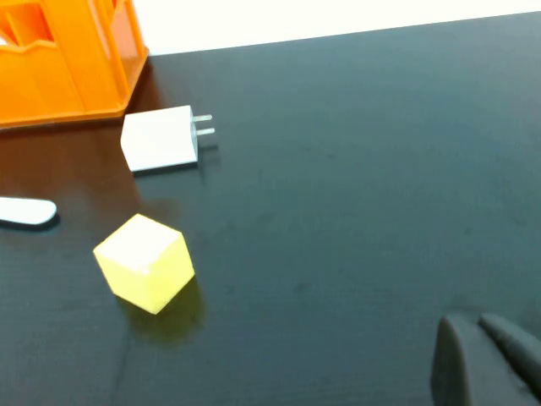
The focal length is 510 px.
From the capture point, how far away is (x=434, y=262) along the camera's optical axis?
29.9 centimetres

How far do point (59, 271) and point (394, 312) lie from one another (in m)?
0.206

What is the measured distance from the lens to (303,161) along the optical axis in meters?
0.388

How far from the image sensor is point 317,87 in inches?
18.51

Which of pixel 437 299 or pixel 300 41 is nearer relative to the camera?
pixel 437 299

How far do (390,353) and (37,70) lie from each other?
36.1cm

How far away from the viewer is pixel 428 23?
21.64 inches

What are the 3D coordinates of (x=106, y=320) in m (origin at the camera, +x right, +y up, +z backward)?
(-0.092, -0.060, -0.291)

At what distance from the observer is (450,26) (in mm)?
538

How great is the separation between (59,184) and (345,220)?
22.1cm

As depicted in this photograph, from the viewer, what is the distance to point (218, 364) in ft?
0.862

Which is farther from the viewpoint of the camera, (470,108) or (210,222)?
(470,108)

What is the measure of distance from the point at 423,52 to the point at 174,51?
263 millimetres

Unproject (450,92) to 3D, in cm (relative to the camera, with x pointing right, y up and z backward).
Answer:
(15.5, 10.3, -44.0)

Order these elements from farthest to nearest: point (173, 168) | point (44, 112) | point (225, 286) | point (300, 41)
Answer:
1. point (300, 41)
2. point (44, 112)
3. point (173, 168)
4. point (225, 286)

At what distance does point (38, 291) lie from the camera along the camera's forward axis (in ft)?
1.030

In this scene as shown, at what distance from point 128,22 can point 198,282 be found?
0.994 feet

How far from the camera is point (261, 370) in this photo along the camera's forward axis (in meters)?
0.258

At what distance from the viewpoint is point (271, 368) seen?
25.8 cm

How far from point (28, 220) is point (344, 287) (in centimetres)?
22.4

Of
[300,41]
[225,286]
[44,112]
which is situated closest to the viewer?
[225,286]

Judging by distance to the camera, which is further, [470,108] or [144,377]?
[470,108]

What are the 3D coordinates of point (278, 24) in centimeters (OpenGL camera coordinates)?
(1.0, 20.4, -55.7)
